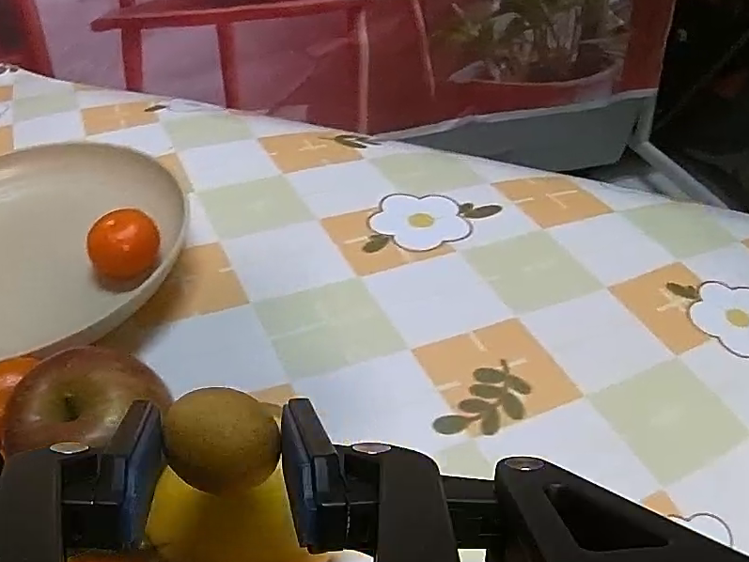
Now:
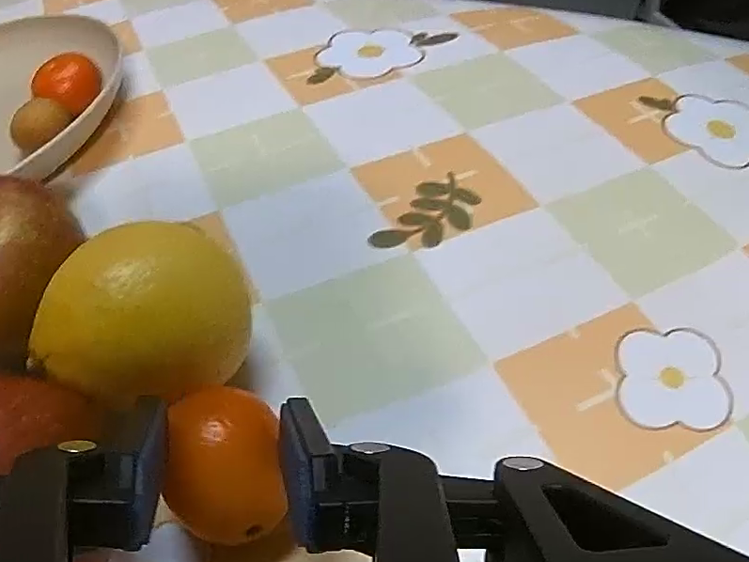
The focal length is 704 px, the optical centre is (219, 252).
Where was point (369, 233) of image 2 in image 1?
[433, 417]
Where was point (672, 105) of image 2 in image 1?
[696, 293]
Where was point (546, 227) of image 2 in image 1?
[589, 417]
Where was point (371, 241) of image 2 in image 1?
[435, 426]
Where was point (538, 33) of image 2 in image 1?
[575, 210]
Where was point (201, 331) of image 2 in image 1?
hidden
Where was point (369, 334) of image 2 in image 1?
hidden
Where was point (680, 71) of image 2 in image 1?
[704, 257]
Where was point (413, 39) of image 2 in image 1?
[461, 210]
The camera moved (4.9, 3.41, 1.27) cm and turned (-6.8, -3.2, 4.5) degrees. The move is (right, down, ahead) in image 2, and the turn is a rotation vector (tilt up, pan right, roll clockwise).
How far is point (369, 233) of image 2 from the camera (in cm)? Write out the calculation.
Match in image 1: (433, 417)
Lens distortion: too large to triangulate
Estimated depth ≈ 25.4 cm
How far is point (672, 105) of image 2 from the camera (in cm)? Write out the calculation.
Match in image 1: (696, 293)
Lens distortion: too large to triangulate
Estimated depth ≈ 26.9 cm
